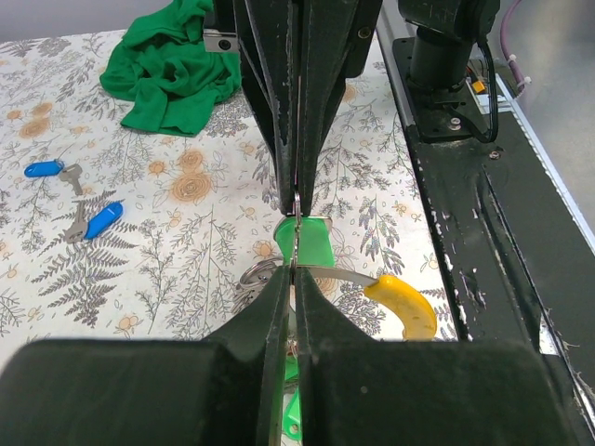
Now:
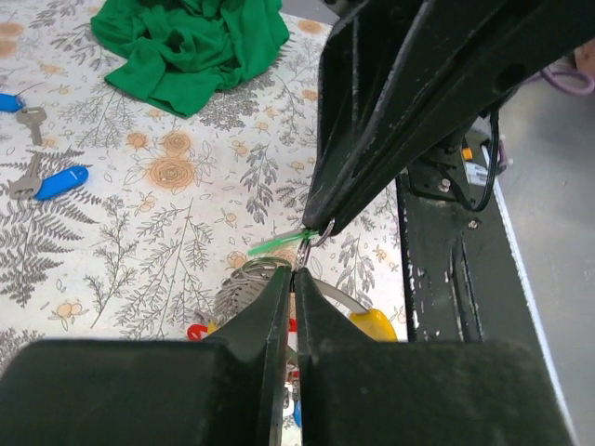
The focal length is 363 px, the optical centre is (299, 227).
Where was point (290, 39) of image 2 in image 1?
hidden
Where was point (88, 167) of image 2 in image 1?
[122, 202]
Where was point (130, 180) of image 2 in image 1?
[157, 203]
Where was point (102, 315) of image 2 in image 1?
[155, 321]
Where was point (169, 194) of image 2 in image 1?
[192, 206]
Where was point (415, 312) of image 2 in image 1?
[446, 255]
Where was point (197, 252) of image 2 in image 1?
[225, 249]
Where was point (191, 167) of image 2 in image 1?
[207, 177]
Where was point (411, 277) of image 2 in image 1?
[436, 222]
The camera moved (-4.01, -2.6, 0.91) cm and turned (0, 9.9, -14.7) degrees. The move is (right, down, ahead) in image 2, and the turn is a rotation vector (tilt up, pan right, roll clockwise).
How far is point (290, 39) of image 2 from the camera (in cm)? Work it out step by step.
In image 1: hidden, so can't triangulate
Estimated depth ≈ 53.1 cm
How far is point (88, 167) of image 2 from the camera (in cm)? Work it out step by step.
In image 1: (122, 202)
Lens distortion: small
Corrected for the turn = (122, 202) rotated by (0, -9.9, 14.7) degrees = (51, 142)
Shift in x = 51 − 88 = -37 px
Pixels from centre = 51 − 299 = -248 px
Depth = (focal length × move right − pixels from centre × move ahead) ÷ shift = (363 × (-4.01) − (-248) × 0.91) ÷ (-37) = (-1455.63 − (-225.68)) ÷ (-37) = -1229.95 ÷ (-37) = 33.2 cm
